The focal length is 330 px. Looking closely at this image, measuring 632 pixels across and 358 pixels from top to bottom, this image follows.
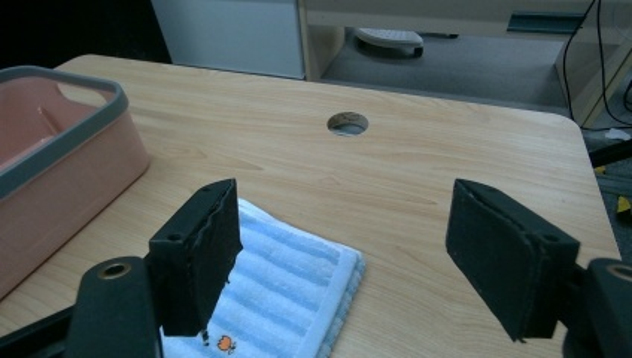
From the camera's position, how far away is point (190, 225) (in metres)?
0.07

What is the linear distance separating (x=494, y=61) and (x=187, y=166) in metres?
1.78

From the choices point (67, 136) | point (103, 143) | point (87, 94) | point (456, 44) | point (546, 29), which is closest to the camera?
point (67, 136)

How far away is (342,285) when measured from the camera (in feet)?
0.73

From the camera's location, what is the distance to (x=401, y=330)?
217mm

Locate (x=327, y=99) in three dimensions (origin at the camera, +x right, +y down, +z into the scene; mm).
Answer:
(16, -106, 431)

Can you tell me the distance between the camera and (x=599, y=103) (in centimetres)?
119.2

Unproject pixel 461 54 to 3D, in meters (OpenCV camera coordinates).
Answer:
(0.790, -0.672, 1.745)

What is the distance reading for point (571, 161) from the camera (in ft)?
1.04

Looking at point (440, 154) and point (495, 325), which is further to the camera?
point (440, 154)

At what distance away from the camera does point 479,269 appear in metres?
0.08

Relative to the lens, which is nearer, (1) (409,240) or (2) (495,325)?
(2) (495,325)

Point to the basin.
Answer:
(67, 149)

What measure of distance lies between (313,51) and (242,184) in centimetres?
133.0

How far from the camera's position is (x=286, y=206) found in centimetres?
30.2

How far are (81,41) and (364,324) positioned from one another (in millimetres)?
1503

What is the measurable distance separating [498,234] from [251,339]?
0.18 meters

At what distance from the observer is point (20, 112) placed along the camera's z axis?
37.7 cm
